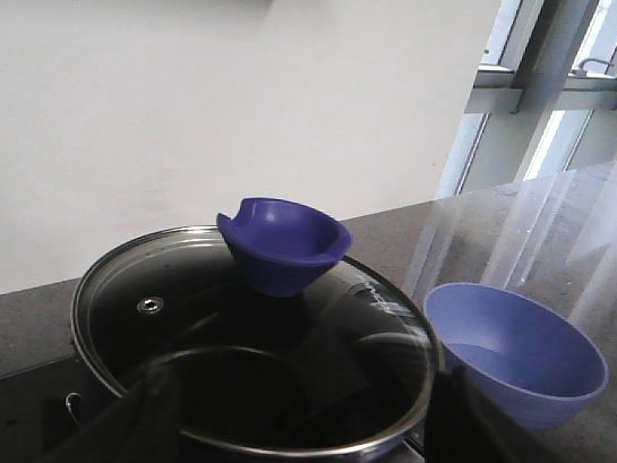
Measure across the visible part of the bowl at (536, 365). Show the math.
Real span ≈ 15.0 cm
Edge pixels: (435, 289), (586, 405)
Span in pixels = √((586 - 435)² + (405 - 289)²) = 190 px
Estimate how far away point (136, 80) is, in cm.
45.3
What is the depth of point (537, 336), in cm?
50.7
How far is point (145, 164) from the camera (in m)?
0.49
